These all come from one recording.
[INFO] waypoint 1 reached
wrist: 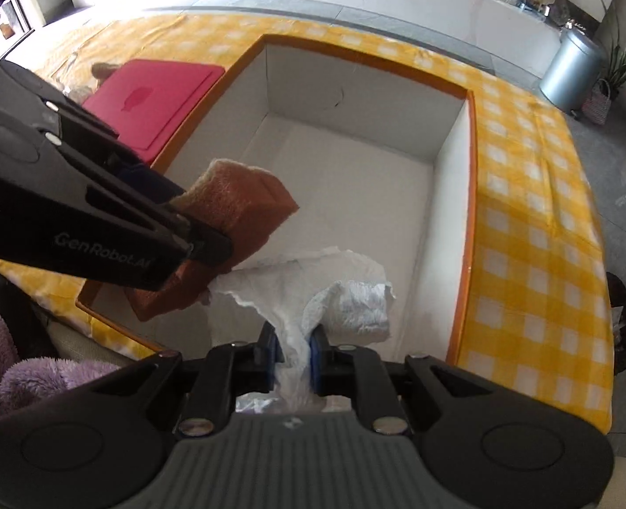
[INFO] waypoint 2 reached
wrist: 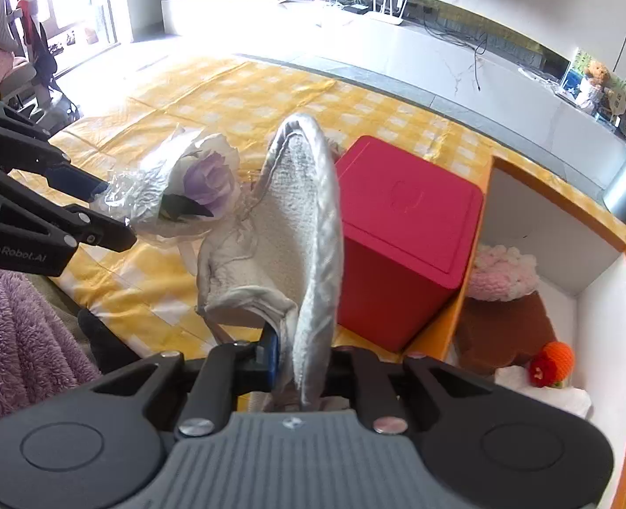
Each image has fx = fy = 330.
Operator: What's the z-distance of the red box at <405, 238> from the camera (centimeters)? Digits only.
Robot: 20.8
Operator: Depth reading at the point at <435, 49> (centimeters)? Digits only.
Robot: 130.4
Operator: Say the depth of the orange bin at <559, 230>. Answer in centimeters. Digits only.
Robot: 29.0
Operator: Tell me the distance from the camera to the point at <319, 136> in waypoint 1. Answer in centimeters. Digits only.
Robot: 34.9
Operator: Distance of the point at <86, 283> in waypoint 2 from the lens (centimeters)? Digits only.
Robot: 28.9
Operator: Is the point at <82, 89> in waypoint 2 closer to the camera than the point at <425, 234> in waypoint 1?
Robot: no
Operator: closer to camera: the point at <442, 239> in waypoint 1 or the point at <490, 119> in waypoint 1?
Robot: point at <442, 239> in waypoint 1
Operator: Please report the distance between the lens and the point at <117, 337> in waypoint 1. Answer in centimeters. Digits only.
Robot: 24.6
